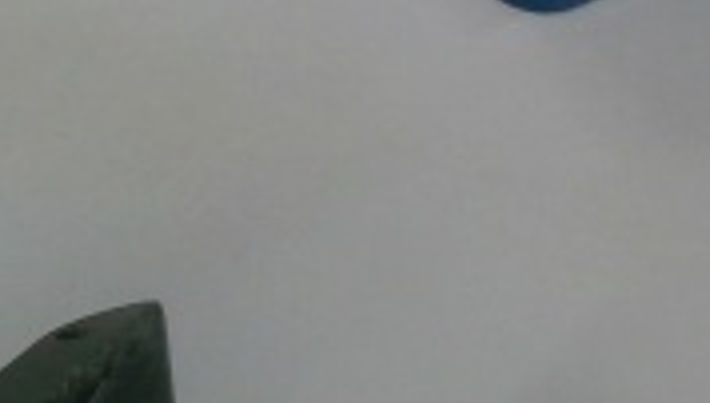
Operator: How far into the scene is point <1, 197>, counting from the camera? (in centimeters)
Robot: 18.4 cm
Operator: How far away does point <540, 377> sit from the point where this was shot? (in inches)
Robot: 6.2 in
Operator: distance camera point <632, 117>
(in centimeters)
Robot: 21.2 cm
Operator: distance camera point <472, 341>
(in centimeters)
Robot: 16.4 cm
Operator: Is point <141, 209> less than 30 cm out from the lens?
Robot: yes
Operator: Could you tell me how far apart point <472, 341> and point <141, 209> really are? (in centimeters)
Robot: 7.3 cm
